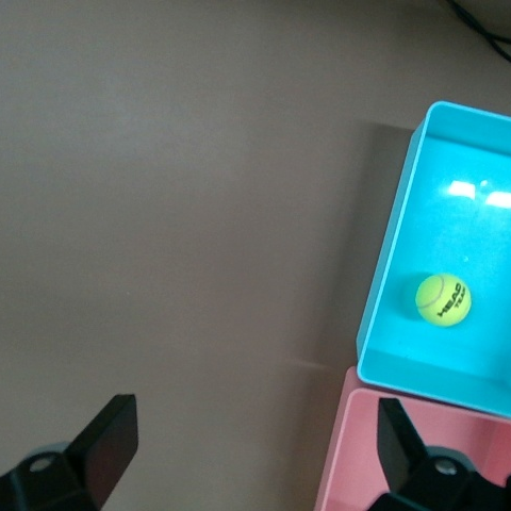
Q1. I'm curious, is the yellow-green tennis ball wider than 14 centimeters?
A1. no

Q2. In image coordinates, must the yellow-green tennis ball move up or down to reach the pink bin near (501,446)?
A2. down

